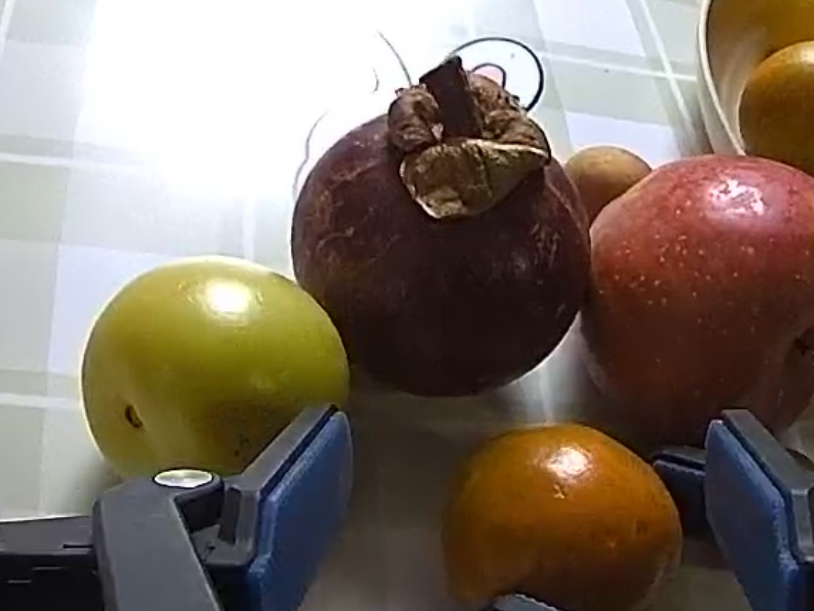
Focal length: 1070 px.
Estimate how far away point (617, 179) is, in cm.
25.4
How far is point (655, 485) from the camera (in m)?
0.179
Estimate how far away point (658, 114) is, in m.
0.314
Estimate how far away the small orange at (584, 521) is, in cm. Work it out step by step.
Actual span: about 4.1 cm
Endpoints: (445, 507), (682, 532)
Apparent span = sqrt((682 - 445)^2 + (532 - 507)^2) = 238 px
Distance = focal length * actual span / apparent span = 1070 * 4.1 / 238 = 18.4 cm
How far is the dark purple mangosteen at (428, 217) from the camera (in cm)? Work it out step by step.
Actual span: about 5.7 cm
Endpoints: (365, 123), (530, 369)
Apparent span = sqrt((530 - 365)^2 + (369 - 123)^2) = 296 px
Distance = focal length * actual span / apparent span = 1070 * 5.7 / 296 = 20.6 cm
